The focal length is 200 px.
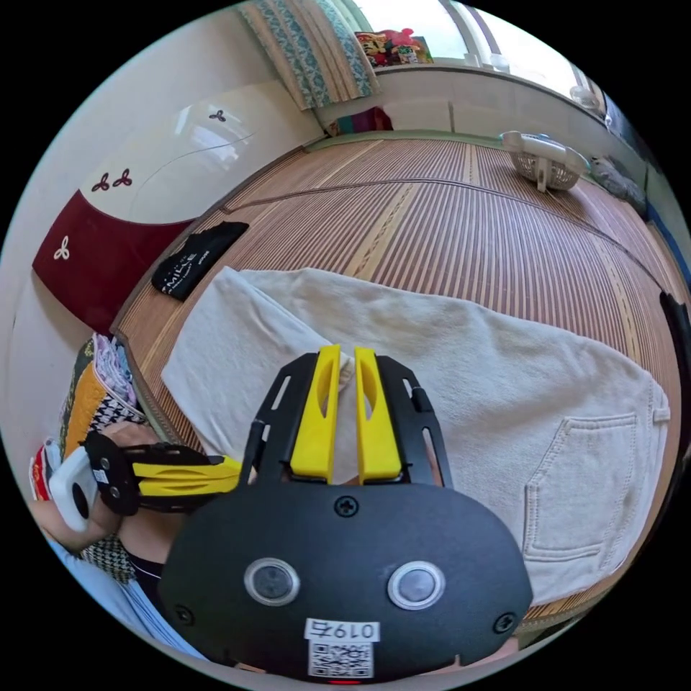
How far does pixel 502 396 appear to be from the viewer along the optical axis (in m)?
0.18

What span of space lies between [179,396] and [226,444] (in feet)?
0.54

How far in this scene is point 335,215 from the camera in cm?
47.0

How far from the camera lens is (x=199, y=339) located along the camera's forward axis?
342 millimetres

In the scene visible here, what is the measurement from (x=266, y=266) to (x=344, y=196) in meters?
0.35

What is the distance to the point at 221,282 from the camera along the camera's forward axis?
378 mm

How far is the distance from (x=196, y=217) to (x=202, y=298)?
0.95m

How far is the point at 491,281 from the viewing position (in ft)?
0.87

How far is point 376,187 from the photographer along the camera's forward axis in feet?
1.65

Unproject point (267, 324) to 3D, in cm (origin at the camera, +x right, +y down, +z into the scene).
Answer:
(-11.7, -3.7, 28.0)

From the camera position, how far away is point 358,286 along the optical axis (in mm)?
284

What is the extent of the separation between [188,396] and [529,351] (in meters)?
0.53

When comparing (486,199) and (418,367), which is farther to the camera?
(486,199)

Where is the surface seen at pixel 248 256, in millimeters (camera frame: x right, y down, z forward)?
(-294, -276, 521)

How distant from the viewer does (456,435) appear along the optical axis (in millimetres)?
183

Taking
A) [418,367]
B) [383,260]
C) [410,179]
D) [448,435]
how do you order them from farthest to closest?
1. [410,179]
2. [383,260]
3. [418,367]
4. [448,435]

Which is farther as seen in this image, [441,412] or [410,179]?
[410,179]

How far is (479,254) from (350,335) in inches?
10.88

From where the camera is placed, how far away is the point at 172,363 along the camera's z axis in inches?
13.68

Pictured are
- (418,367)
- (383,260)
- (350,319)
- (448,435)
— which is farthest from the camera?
(383,260)

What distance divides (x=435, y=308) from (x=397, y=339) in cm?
6.4

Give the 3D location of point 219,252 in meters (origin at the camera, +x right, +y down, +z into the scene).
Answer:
(-0.475, -0.361, 0.610)

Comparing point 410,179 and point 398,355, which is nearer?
point 398,355
